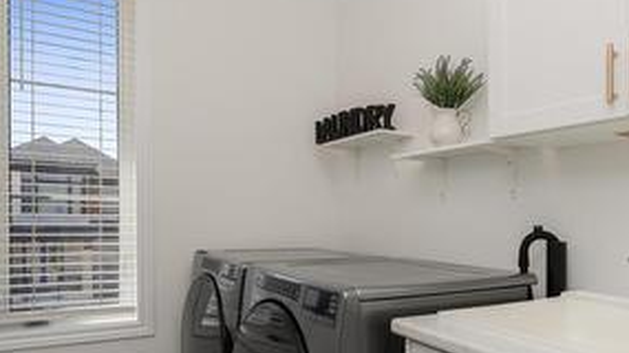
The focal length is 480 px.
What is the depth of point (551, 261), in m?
1.650
